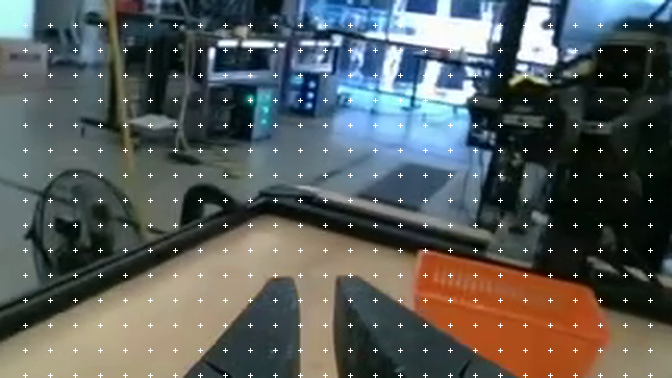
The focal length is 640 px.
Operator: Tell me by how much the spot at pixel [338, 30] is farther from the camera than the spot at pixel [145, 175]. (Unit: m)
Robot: 1.2 m
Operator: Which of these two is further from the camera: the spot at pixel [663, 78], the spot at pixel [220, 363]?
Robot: The spot at pixel [663, 78]
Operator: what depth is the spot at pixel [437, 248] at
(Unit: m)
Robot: 0.8 m
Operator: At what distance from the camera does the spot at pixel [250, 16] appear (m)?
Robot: 4.9 m
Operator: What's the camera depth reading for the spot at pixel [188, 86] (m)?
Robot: 4.7 m
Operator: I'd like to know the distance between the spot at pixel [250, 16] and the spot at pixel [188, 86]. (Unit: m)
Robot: 0.8 m
